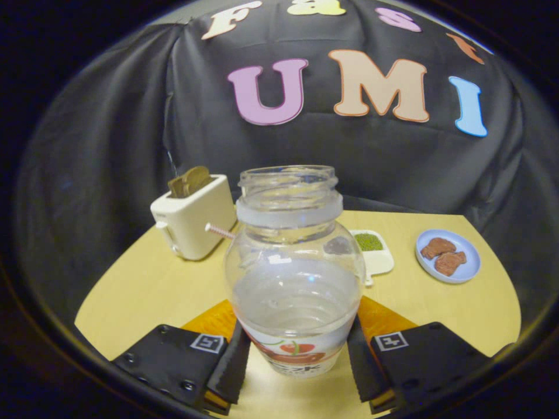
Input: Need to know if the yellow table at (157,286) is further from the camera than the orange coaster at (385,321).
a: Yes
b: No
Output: a: Yes
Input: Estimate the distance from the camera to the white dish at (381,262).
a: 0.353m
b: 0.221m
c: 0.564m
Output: a: 0.353m
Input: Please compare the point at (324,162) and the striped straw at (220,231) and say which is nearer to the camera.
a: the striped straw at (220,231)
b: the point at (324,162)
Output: a: the striped straw at (220,231)
